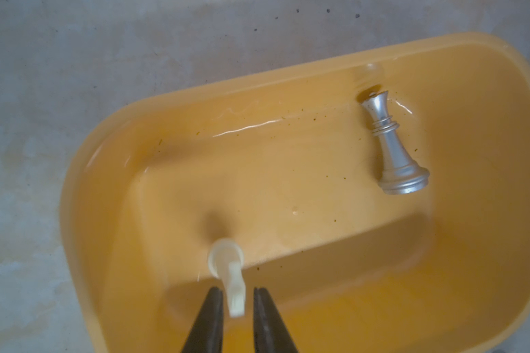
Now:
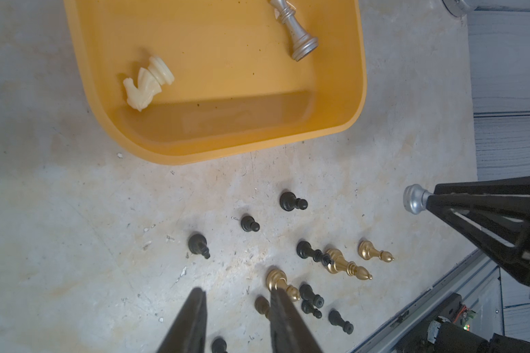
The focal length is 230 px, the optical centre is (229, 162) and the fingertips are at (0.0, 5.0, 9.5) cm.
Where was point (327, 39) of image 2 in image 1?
[460, 147]
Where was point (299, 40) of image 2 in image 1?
[396, 169]
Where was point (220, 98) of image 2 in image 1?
[286, 256]
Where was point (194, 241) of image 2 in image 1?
out of view
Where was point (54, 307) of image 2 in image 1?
out of view
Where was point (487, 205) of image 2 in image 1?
out of view
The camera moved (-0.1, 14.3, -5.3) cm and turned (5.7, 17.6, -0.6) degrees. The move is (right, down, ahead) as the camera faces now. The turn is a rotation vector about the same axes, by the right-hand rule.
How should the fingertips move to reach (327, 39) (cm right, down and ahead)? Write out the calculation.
Same point in image 1: (460, 147)
Lens distortion: small
Without the rotation = (460, 147) rotated by (-5.7, -17.6, 0.6) degrees = (349, 172)
Shift in y = 172 − 39 = 133 px
Pixels from centre = 172 − 162 = 10 px
Depth = (focal length × move down − pixels from centre × move ahead) ÷ shift = (230 × 14.3 − 10 × (-5.3)) ÷ 133 = (3289 − (-53)) ÷ 133 = 3342 ÷ 133 = 25.1 cm
Right of the camera ≈ 10.7 cm
Down from the camera ≈ -12.7 cm
Offset = (right, down, depth) − fingertips = (10.7, -12.7, 25.1) − (0.0, 5.0, 9.5) = (10.7, -17.7, 15.6) cm
Between the fingers? no
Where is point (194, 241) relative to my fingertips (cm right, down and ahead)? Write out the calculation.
Same point in image 1: out of view, so can't triangulate
Estimated depth ≈ 20.9 cm
Right of the camera ≈ -3.2 cm
Down from the camera ≈ 6.7 cm
Offset = (right, down, depth) − fingertips = (-3.2, 6.7, 20.9) − (0.0, 5.0, 9.5) = (-3.2, 1.7, 11.4) cm
Between the fingers? no
